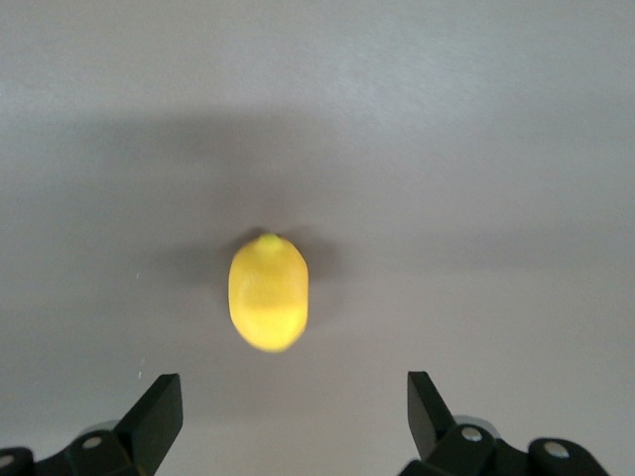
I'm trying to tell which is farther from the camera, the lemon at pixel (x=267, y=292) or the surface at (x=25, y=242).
The surface at (x=25, y=242) is the more distant one.
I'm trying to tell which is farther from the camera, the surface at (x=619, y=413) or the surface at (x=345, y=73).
The surface at (x=619, y=413) is the more distant one.
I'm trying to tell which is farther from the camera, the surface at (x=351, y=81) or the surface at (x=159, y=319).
The surface at (x=159, y=319) is the more distant one.
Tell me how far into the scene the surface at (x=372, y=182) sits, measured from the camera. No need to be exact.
About 12 inches.
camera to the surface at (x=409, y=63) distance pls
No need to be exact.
Around 11 inches.
